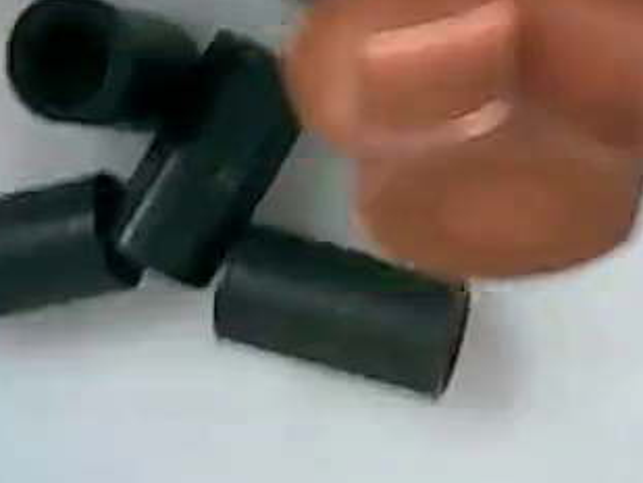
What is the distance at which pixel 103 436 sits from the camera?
0.891ft

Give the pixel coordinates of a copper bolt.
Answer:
(496, 111)

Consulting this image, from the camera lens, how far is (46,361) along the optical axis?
26.7cm

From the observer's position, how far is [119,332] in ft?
0.891

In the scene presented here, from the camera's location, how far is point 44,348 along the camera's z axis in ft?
0.874

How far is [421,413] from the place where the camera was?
0.976 ft
